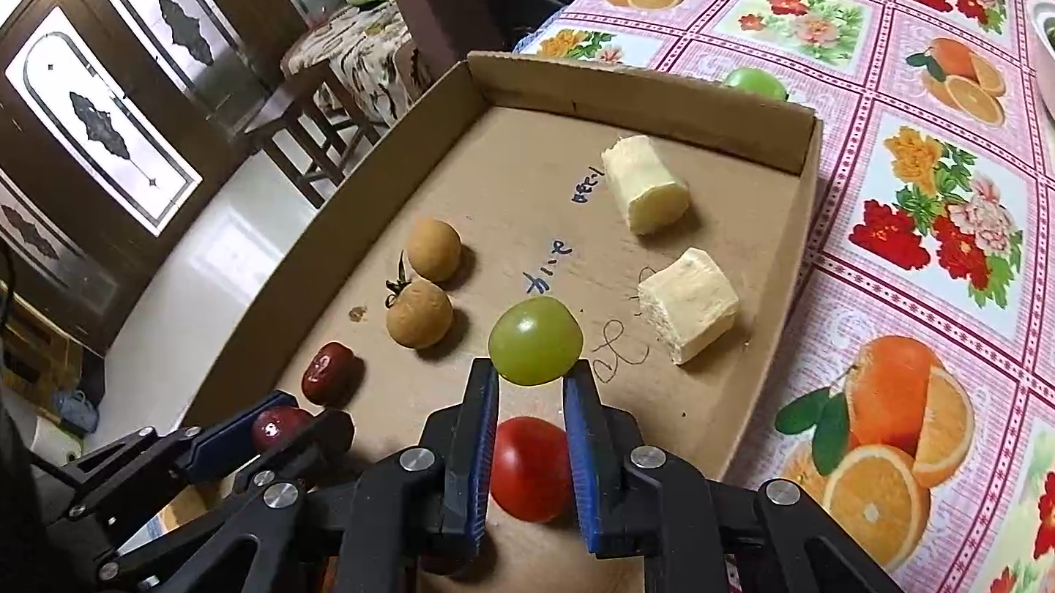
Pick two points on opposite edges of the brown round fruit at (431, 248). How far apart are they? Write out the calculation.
Real size ≈ 2.5 cm
Edge pixels: (408, 239), (459, 260)
Size in pixels = √((459 - 408)² + (260 - 239)²) = 55 px
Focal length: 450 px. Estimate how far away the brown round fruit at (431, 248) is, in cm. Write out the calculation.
Distance from the camera = focal length · real size / size in pixels = 450 · 2.5 / 55 = 20.5 cm
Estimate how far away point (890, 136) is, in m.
0.17
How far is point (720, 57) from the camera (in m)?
0.24
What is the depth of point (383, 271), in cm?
23.0
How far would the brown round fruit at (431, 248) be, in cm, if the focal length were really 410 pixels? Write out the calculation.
Distance from the camera = focal length · real size / size in pixels = 410 · 2.5 / 55 = 18.6 cm
